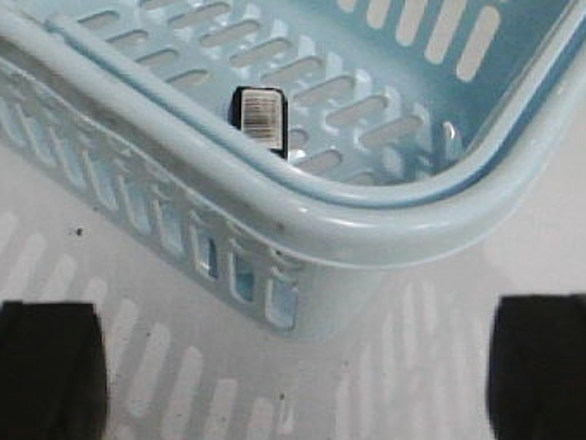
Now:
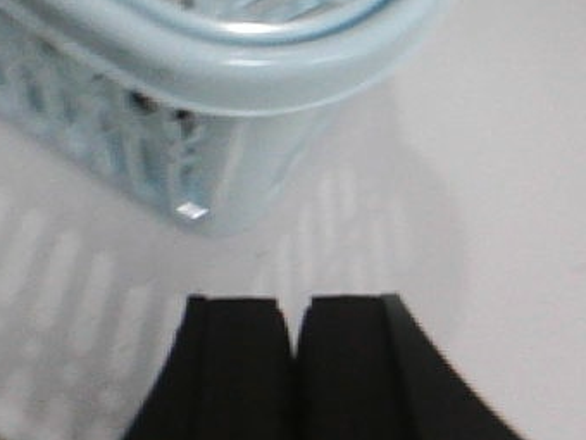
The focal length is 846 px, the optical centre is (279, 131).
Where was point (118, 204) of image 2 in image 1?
[204, 303]
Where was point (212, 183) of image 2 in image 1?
[307, 303]
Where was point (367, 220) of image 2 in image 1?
[447, 336]
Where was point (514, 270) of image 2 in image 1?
out of view
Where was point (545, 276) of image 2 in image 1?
out of view
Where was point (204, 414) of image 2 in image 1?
on the gripper
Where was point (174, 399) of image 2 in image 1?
on the gripper
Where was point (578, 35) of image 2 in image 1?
out of view
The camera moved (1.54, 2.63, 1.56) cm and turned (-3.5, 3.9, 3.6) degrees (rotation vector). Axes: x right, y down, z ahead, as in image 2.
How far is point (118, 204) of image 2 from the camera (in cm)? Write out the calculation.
Same point in image 1: (204, 303)
Lens distortion: small
Without the rotation = (204, 303) rotated by (3.5, -3.9, -3.6) degrees = (156, 257)
Parallax in y = 257 - 204 = 53 px
Pixels from centre = 257 - 131 = 126 px
Depth = (focal length · move down - pixels from centre · move ahead) / parallax = (846 · 2.63 - 126 · 1.56) / 53 = (2224.98 - 196.56) / 53 = 2028.42 / 53 = 38.3 cm
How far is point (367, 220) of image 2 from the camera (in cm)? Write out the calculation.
Same point in image 1: (447, 336)
Lens distortion: small
Without the rotation = (447, 336) rotated by (3.5, -3.9, -3.6) degrees = (397, 271)
Parallax in y = 271 - 220 = 51 px
Pixels from centre = 271 - 131 = 140 px
Depth = (focal length · move down - pixels from centre · move ahead) / parallax = (846 · 2.63 - 140 · 1.56) / 51 = (2224.98 - 218.4) / 51 = 2006.58 / 51 = 39.3 cm
